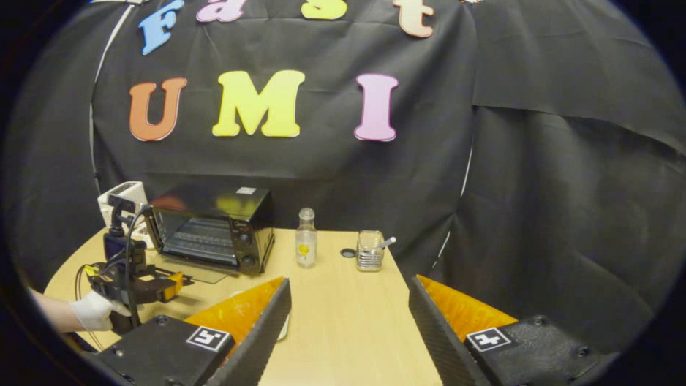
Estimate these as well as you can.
Range to the oven at (215, 226)?
A. 35.2 cm B. 68.5 cm
B
Check if the wooden table at (347, 346) is closer to camera than the surface at (363, 282).
A. Yes B. No
A
For this image, is the surface at (270, 167) less than 64 cm away from the camera?
A. Yes B. No
B
